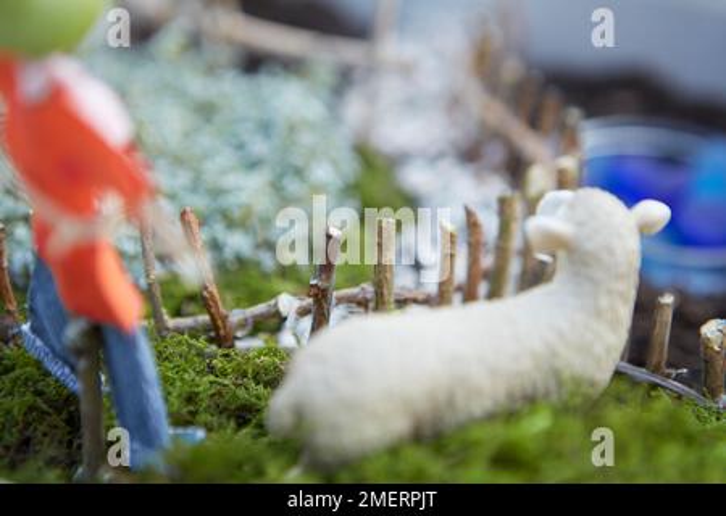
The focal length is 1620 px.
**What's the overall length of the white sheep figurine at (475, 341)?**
Somewhere around 2.7 in.

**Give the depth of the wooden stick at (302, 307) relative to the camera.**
Close to 12.4 in.

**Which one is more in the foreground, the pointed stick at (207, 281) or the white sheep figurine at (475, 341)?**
The white sheep figurine is in front.

